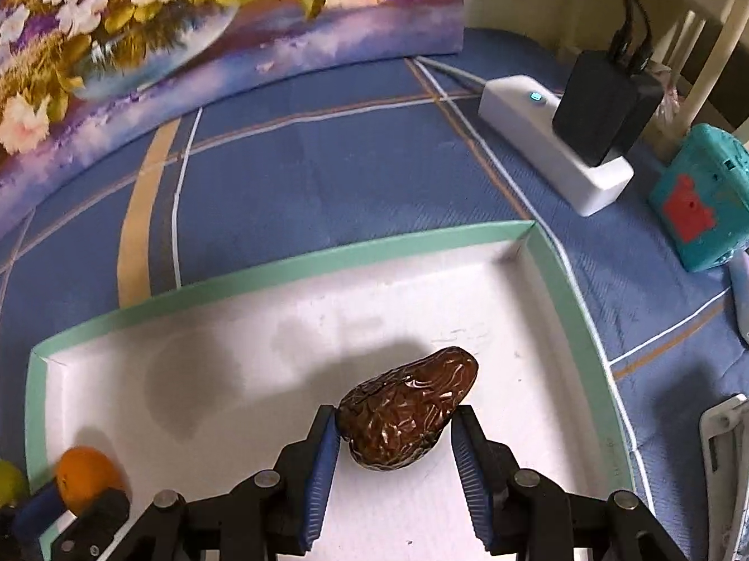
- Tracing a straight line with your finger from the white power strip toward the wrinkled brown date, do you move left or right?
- Left
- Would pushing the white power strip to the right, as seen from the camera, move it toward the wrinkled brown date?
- No
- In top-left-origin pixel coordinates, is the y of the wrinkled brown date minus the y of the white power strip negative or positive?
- Positive
